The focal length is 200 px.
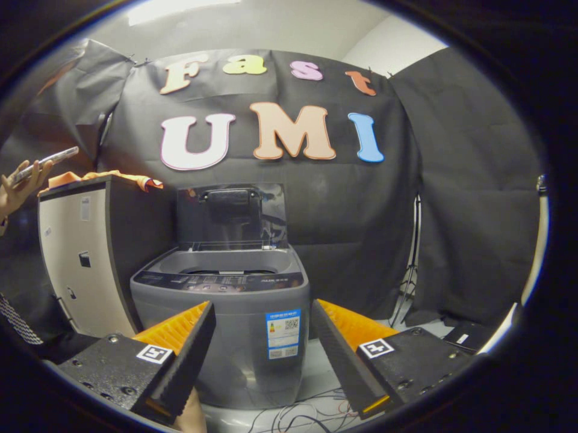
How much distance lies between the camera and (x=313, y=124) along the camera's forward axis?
0.75 metres

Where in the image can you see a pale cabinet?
[76, 258]

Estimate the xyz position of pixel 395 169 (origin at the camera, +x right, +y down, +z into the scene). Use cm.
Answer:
(53.2, -26.5, 85.0)

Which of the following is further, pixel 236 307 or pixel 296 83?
pixel 296 83

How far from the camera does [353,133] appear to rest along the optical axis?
2.620 ft

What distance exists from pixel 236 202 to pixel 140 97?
0.81m

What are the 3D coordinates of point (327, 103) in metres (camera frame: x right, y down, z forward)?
(0.197, -0.608, 0.776)

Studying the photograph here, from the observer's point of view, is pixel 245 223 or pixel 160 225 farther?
pixel 245 223

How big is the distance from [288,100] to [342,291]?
0.98 m

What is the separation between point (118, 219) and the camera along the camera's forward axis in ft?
0.86

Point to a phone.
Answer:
(61, 156)

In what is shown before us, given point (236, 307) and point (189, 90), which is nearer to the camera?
point (236, 307)

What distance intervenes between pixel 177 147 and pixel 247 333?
727 millimetres

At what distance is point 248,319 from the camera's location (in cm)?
22.9

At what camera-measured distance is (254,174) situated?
2.247 feet

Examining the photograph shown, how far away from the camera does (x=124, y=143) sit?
0.55 metres

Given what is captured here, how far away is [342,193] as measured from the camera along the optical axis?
0.77 m

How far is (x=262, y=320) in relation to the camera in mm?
233

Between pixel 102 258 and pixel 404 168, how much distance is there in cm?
120.7
